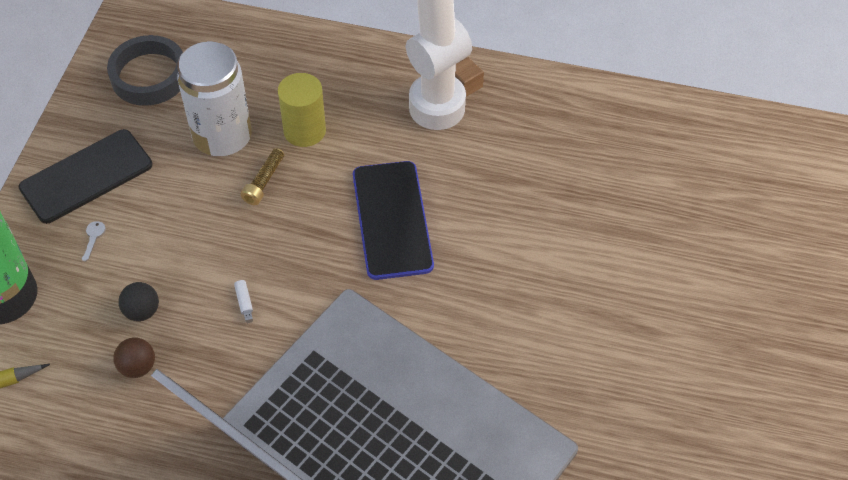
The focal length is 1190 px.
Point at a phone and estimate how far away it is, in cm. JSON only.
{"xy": [392, 220], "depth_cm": 137.1}
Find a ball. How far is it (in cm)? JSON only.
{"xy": [138, 301], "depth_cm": 127.2}
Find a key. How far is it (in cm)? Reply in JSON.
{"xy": [93, 236], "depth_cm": 136.0}
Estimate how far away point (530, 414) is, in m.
1.233
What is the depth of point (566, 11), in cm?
259.2
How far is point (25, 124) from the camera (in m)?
2.404
